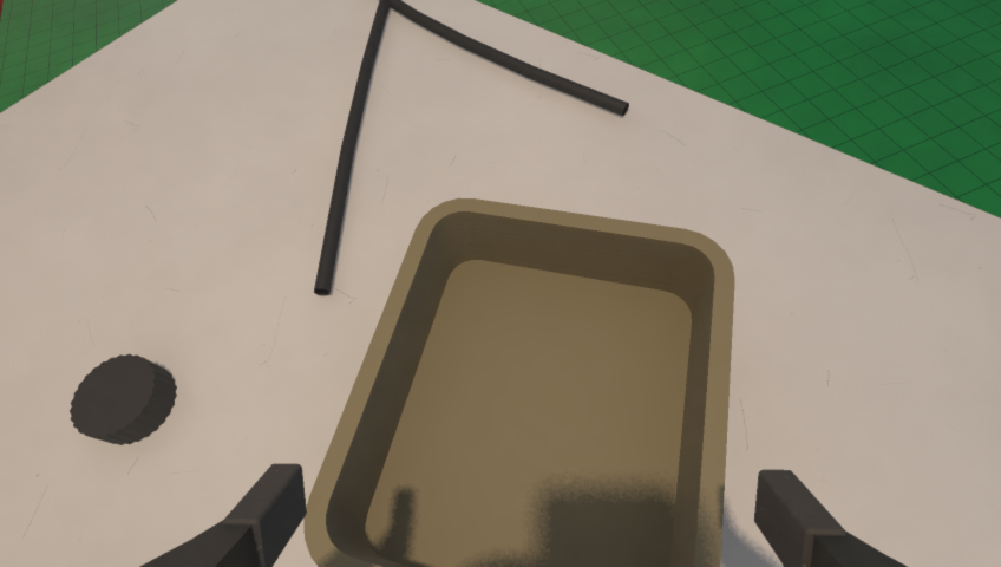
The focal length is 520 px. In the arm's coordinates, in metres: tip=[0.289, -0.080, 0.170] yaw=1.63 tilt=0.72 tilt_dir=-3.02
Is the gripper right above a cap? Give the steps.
Cap: pixel (123, 399)
Going straight down, the gripper lands at: (539, 526)
Error right in the image ≈ -0.156 m
Error up in the image ≈ 0.040 m
Image right, in the arm's axes = (cos(yaw), sin(yaw)) = (cos(1.63), sin(1.63)) = (-0.059, 0.998)
Image up, in the arm's axes = (-sin(yaw), cos(yaw)) = (-0.998, -0.059)
Move = error right × image right + error up × image up = -0.156 × (-0.059, 0.998) + 0.040 × (-0.998, -0.059) = (-0.031, -0.158) m
Goal = tip + move = (0.289, -0.080) + (-0.031, -0.158) = (0.258, -0.238) m
Length of the move = √((-0.031)² + (-0.158)²) = 0.161 m
Lined up (within 0.02 m)? 0.161 ≥ 0.02, so no
